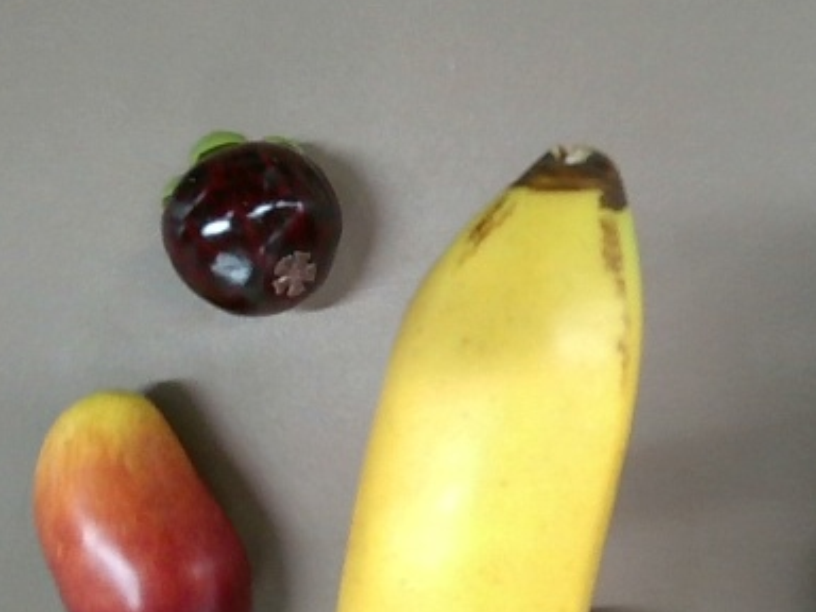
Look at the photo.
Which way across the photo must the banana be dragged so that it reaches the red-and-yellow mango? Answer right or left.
Left
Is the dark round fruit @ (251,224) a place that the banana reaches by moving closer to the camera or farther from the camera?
Farther
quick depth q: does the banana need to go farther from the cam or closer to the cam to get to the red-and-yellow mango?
Farther
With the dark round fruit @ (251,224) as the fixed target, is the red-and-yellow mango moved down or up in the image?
Up
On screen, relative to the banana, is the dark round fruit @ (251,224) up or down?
Up
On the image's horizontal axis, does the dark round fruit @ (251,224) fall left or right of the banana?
Left
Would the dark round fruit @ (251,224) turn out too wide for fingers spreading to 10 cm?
No
